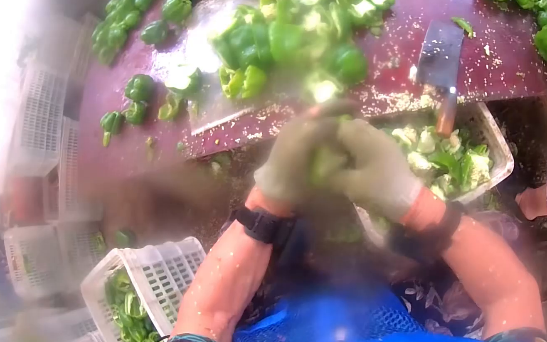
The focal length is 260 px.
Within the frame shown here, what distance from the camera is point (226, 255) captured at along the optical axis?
0.951 ft

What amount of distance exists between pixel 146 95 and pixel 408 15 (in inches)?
27.30

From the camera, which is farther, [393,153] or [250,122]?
[250,122]

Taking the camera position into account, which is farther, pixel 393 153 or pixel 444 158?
pixel 444 158

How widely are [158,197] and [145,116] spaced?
45.7 cm

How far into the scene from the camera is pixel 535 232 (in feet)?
1.546

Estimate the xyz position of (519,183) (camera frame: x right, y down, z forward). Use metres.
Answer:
(0.714, 0.034, 0.490)

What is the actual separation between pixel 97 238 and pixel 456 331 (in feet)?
4.771

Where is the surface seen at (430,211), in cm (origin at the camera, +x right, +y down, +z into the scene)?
(15.8, 4.1, 22.3)

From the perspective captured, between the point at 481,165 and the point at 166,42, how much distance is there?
0.870 metres

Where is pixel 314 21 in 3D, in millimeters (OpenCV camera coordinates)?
(75, -311, 463)

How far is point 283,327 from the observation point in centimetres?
24.9

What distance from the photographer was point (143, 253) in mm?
521

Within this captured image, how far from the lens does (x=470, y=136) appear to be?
452 millimetres

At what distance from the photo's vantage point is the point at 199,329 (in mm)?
240

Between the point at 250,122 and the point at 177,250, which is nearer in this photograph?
the point at 250,122

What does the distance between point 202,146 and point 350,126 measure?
0.406m

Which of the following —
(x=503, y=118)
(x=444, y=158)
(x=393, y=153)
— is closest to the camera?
(x=393, y=153)

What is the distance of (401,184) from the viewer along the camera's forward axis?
0.232 meters

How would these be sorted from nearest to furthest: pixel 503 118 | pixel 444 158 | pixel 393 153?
pixel 393 153 → pixel 444 158 → pixel 503 118

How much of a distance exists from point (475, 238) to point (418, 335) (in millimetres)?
115

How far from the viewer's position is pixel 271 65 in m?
0.501

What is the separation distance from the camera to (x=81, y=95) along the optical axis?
34.32 inches
